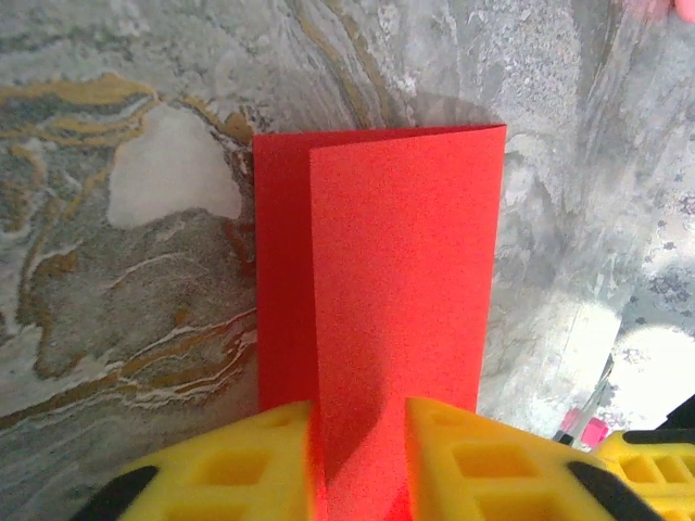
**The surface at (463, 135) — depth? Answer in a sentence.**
Measured from the camera, the surface at (463, 135) is 102 millimetres away.

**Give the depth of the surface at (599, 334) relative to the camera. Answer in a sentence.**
The surface at (599, 334) is at a depth of 440 millimetres.

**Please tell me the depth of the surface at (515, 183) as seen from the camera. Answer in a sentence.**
The camera is separated from the surface at (515, 183) by 158 millimetres.

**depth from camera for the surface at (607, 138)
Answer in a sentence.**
The z-distance from the camera to the surface at (607, 138) is 231 millimetres.

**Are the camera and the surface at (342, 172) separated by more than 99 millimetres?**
no

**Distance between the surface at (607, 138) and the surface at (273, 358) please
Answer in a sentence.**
A straight line from the surface at (607, 138) to the surface at (273, 358) would be 231 millimetres long.

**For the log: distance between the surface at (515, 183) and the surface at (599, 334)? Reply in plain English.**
Straight-line distance, the surface at (515, 183) to the surface at (599, 334): 360 millimetres.

